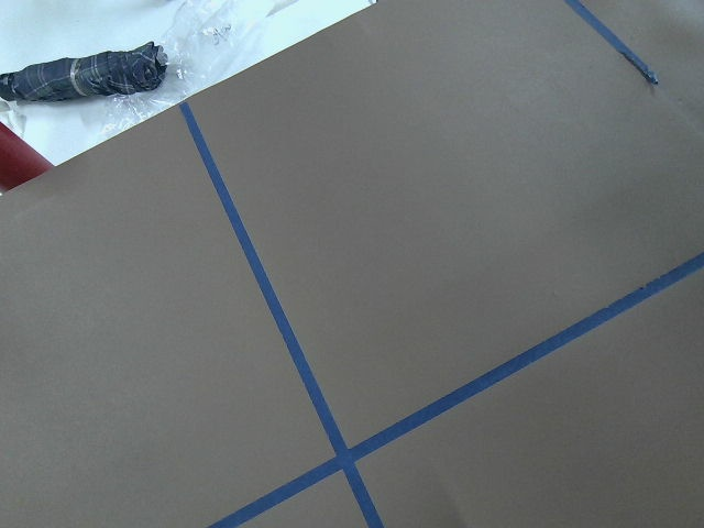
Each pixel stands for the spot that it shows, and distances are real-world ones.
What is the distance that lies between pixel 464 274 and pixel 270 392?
18.6cm

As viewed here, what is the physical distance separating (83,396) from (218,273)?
0.505ft

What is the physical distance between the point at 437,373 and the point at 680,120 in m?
0.311

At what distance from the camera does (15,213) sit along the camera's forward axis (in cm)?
52.3

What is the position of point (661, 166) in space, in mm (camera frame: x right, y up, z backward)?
(263, 85, -434)

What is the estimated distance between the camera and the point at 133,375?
43.7 cm

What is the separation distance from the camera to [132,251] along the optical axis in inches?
19.09

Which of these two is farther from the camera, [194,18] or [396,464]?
[194,18]

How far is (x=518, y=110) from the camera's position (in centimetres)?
47.7

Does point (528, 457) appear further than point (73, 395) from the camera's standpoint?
No

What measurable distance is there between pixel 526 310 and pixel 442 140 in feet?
0.582

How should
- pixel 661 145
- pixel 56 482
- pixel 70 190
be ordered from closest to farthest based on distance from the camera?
pixel 56 482 → pixel 661 145 → pixel 70 190

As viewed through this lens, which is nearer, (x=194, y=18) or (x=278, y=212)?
(x=278, y=212)

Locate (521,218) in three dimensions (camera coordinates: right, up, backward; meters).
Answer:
(0.144, 0.042, -0.436)

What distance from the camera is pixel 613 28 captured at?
49.5cm

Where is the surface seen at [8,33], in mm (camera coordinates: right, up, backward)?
(-532, 361, -783)

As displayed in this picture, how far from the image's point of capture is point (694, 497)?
341 millimetres

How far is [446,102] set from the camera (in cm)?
49.3

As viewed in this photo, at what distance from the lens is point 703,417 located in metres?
0.359

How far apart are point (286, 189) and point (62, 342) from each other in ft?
0.804

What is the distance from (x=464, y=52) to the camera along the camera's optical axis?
20.16 inches

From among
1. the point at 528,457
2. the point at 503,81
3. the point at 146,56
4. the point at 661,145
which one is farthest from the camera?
the point at 146,56

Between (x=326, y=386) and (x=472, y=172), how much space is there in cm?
22.8
